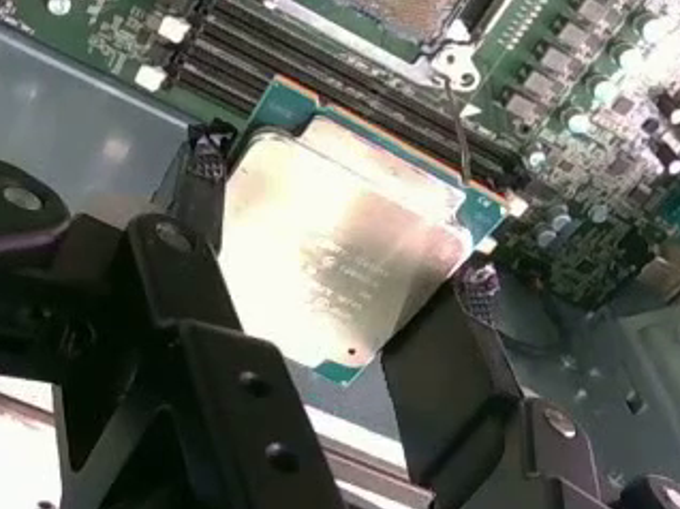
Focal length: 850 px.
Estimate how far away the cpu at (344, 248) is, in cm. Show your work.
Real size ≈ 4.3 cm
Edge pixels: (226, 178), (428, 299)
Apparent size = √((428 - 226)² + (299 - 178)²) = 235 px
Depth = focal length × real size / apparent size = 850 × 4.3 / 235 = 15.6 cm
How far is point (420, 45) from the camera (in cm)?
30.9
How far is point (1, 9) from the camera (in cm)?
30.9
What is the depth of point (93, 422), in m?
0.108
